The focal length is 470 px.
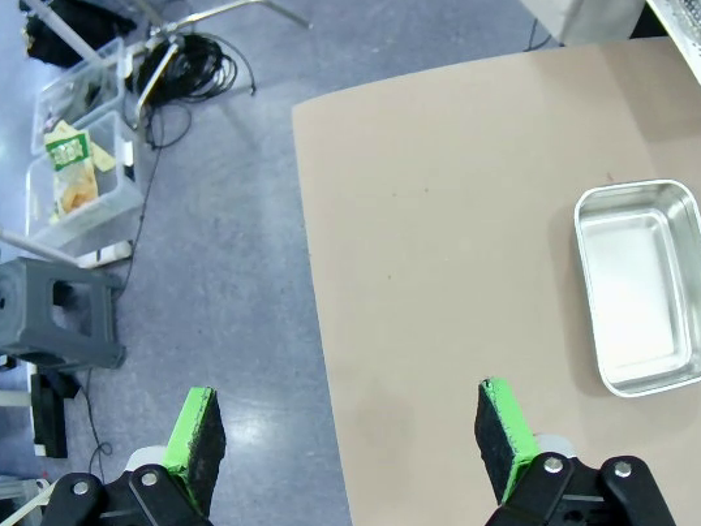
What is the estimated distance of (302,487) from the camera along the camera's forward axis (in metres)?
1.276

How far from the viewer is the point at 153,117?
171.8cm

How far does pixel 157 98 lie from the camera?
5.505 ft

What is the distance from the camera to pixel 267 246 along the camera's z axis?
4.826 feet

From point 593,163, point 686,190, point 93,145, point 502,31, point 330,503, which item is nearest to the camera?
point 686,190

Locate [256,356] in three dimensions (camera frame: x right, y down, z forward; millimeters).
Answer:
(-289, 283, 1403)

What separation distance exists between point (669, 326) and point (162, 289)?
149.6 centimetres

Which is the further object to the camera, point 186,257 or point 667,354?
point 186,257

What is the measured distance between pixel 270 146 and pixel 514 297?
127.5 cm

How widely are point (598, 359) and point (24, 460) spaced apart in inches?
90.38

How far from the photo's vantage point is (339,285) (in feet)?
1.553

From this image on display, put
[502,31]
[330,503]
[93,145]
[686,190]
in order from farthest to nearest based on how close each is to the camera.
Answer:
[93,145], [502,31], [330,503], [686,190]

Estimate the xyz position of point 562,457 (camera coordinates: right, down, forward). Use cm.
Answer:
(4.9, 4.5, 9.5)

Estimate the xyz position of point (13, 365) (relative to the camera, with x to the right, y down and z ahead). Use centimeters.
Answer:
(-158.4, 47.0, 179.1)

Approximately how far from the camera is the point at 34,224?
5.446ft

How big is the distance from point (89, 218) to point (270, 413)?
1.012 meters

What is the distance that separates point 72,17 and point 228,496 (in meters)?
2.008

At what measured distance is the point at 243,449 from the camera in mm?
1346

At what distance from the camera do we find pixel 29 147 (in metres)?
1.989

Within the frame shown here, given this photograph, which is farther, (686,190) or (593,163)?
(593,163)

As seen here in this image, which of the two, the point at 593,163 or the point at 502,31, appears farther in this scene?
the point at 502,31

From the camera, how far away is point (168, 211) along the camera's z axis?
1.598m

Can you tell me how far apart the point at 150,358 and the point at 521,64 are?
1448 mm
